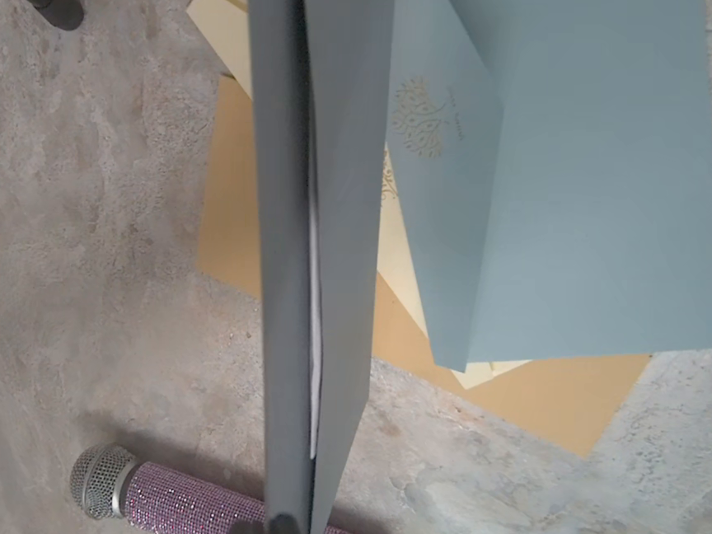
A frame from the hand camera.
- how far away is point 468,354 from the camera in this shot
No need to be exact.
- 29 centimetres
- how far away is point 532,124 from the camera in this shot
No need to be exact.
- 24 centimetres
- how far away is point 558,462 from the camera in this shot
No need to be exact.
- 30 centimetres
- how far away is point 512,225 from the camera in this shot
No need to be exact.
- 26 centimetres
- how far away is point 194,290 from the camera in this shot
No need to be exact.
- 34 centimetres
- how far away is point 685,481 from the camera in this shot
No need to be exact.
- 29 centimetres
